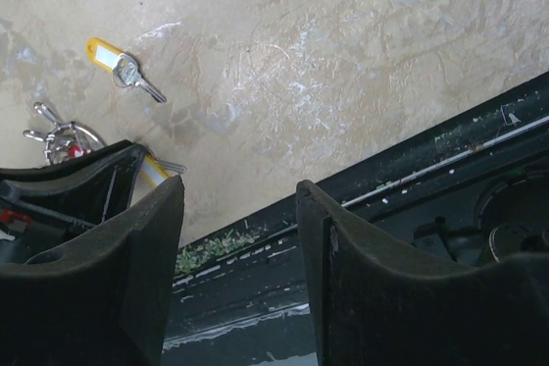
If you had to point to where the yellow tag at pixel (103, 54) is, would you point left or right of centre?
left

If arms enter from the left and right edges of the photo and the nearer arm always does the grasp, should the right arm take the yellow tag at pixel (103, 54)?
no

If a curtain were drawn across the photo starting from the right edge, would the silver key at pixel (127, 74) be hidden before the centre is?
no

